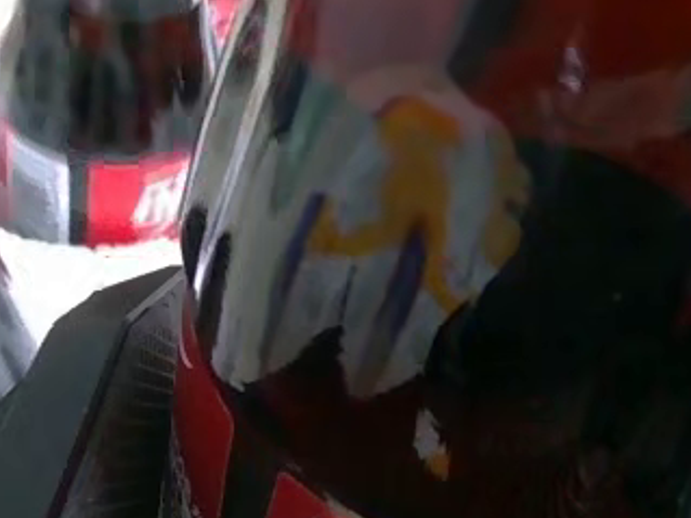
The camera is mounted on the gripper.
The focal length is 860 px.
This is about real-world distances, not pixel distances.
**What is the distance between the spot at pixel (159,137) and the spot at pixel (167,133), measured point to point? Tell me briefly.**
Somewhere around 0.002 m.

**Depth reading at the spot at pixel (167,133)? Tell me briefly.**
I'd estimate 0.183 m.

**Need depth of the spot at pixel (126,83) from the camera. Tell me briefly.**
It's about 0.175 m away.

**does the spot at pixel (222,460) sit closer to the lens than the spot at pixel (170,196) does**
Yes.

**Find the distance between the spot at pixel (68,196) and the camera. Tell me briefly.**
Close to 0.181 m.

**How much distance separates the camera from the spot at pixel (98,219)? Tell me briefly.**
0.184 m, roughly.

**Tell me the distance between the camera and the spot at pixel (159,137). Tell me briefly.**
I'd estimate 0.183 m.

